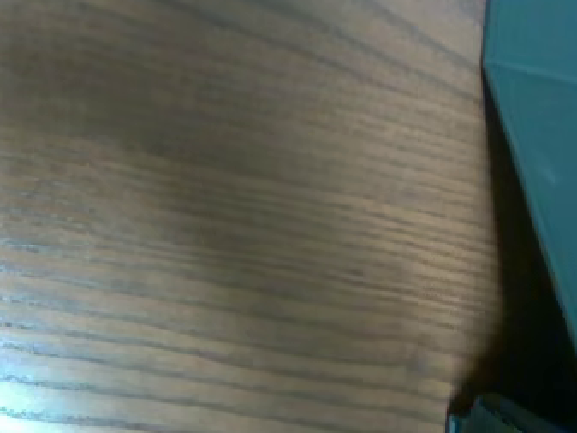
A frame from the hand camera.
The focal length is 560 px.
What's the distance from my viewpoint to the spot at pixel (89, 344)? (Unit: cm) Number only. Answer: 20.2
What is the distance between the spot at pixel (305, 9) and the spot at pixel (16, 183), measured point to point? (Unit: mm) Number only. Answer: 139
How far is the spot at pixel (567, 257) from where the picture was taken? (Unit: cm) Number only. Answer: 23.6
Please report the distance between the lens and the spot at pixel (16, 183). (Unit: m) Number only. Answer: 0.190
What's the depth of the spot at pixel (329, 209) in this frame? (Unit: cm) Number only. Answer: 24.5
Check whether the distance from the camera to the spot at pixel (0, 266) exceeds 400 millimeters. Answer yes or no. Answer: No
